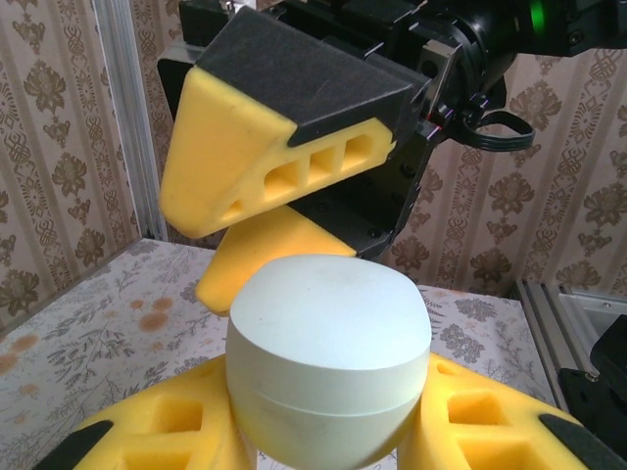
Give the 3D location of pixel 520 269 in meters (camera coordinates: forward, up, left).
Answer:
(0.661, -0.060, -0.355)

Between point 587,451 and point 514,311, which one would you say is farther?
point 514,311

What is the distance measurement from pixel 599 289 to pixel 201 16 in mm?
735

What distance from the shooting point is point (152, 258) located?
2.290ft

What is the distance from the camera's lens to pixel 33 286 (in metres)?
0.59

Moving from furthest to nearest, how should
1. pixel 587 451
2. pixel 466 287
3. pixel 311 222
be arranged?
pixel 466 287, pixel 311 222, pixel 587 451

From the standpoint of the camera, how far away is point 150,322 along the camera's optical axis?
0.55 m

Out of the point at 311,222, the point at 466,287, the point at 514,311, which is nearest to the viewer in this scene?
the point at 311,222

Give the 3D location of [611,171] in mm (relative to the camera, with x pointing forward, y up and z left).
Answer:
(556, 94, -435)

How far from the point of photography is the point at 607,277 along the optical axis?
2.057ft

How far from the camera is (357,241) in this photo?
0.529 ft

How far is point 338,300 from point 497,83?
0.629ft

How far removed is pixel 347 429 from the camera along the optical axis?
0.06 metres

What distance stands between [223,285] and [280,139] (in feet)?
0.24

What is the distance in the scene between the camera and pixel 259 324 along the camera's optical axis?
0.211 ft

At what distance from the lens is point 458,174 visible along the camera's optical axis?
61.6 cm

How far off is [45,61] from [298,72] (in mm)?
640

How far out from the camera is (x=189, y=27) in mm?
166

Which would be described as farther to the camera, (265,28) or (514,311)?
(514,311)

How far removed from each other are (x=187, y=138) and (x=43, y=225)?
633 mm

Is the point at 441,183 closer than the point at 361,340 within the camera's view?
No

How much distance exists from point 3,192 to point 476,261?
74.1 cm

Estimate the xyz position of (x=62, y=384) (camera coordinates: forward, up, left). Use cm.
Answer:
(44.5, -17.5, 30.0)
